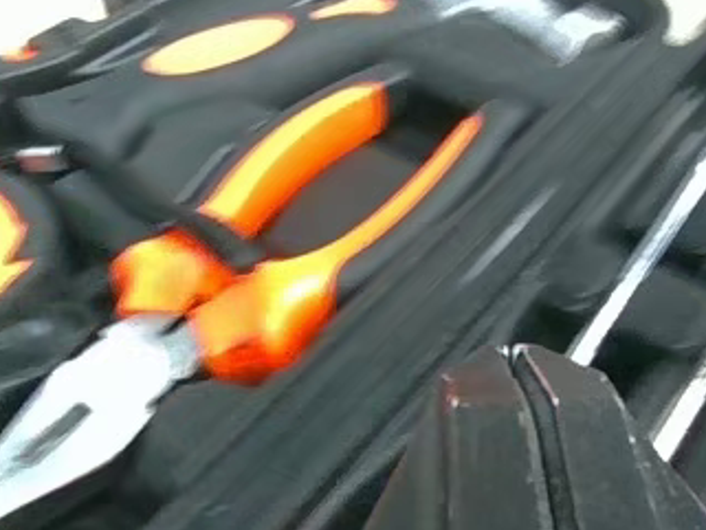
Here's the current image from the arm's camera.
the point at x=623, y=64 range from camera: 216 millimetres
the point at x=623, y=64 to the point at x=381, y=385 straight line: 119 millimetres
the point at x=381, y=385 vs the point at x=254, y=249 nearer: the point at x=381, y=385
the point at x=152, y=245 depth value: 170 millimetres
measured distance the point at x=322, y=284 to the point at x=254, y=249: 15 millimetres
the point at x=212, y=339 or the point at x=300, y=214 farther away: the point at x=300, y=214
